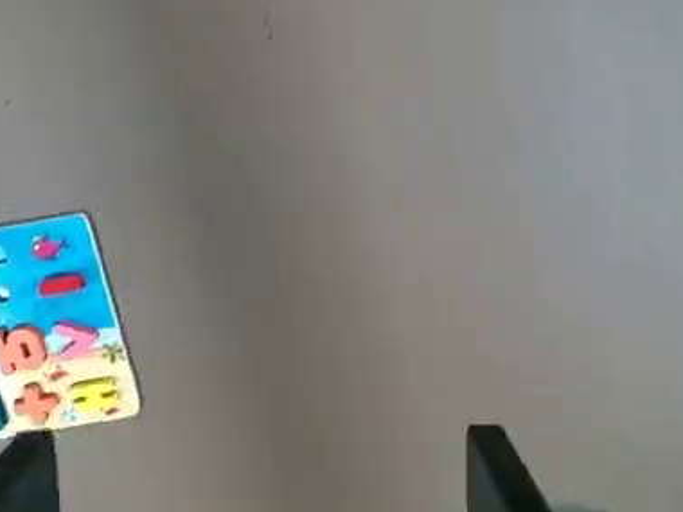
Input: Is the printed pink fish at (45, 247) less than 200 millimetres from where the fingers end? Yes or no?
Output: No
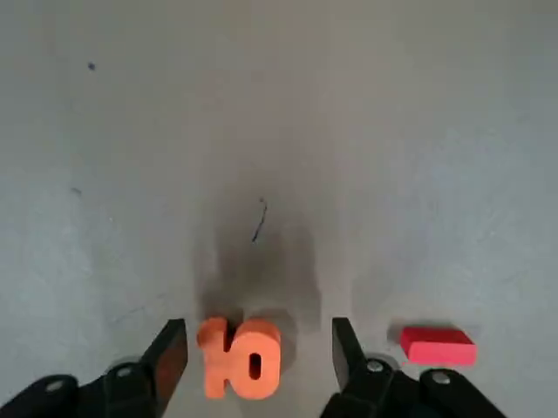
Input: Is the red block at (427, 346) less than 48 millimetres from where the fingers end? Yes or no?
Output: No
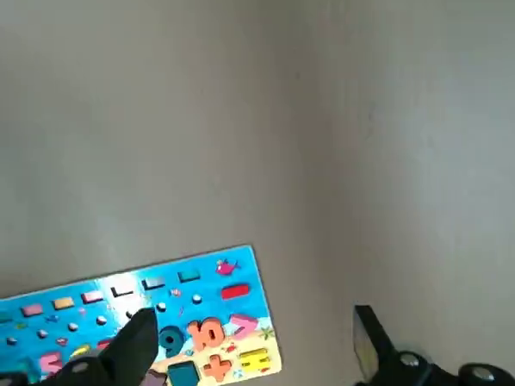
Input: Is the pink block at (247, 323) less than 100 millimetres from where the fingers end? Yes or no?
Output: No
